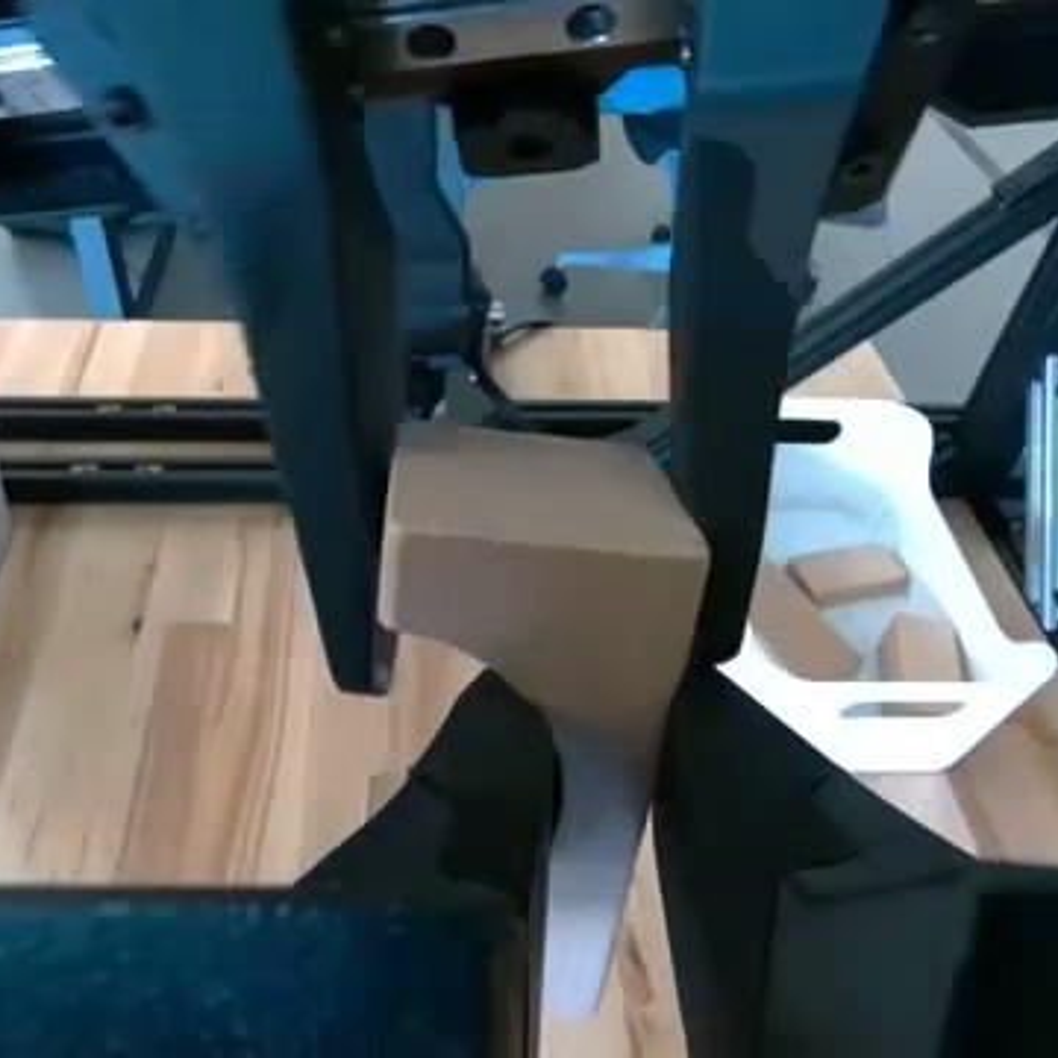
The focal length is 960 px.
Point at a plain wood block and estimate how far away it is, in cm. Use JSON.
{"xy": [921, 656], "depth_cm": 48.5}
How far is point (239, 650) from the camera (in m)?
0.488
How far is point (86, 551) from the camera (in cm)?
52.8
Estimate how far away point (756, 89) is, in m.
0.098
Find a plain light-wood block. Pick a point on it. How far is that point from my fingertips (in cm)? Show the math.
Where the fingertips would meet: at (600, 705), depth ≈ 11.0 cm
Plain light-wood block: at (847, 574), depth ≈ 53.4 cm
Ahead = object depth - fingertip depth = 53.4 - 11.0 = 42.4 cm
Right of the fingertips ≈ 17.9 cm
Down from the fingertips ≈ 0.1 cm
Straight-line distance = √(ahead² + right² + down²) = √(42.4² + 17.9² + 0.1²) = 46.0 cm
